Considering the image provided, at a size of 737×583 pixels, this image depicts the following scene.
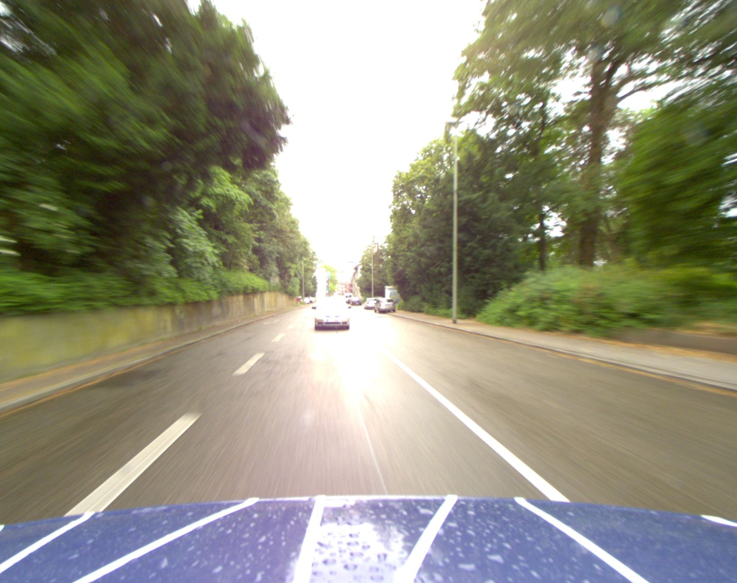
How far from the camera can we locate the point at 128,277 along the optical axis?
12.0 meters

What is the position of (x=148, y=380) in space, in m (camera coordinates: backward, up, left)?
(-7.98, -1.96, 4.91)

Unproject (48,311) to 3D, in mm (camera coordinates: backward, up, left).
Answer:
(-7689, -432, 7092)

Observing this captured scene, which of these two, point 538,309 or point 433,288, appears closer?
point 538,309

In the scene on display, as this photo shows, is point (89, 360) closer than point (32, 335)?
No

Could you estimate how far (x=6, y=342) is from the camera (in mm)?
6679

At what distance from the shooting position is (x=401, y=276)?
127ft

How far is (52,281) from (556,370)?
12.2 meters

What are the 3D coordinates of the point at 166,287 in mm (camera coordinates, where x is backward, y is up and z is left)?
(-14116, 166, 7881)

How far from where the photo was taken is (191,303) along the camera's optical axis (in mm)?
16702

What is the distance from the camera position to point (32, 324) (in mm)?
7380

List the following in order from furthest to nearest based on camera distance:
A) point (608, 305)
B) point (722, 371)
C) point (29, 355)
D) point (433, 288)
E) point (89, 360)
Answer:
point (433, 288) → point (608, 305) → point (89, 360) → point (722, 371) → point (29, 355)

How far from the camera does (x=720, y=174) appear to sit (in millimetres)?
8681

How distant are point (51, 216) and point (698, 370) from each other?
13062 millimetres

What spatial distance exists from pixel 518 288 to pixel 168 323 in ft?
49.7

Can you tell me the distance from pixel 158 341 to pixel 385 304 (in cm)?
2655

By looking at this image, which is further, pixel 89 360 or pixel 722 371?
pixel 89 360

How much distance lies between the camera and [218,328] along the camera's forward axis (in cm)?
2007

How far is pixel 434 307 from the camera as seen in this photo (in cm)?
2990

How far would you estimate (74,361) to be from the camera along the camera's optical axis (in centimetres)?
858

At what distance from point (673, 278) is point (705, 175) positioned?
17.2ft

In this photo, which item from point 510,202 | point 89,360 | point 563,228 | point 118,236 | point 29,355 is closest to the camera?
point 29,355

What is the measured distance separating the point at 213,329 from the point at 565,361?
15873mm
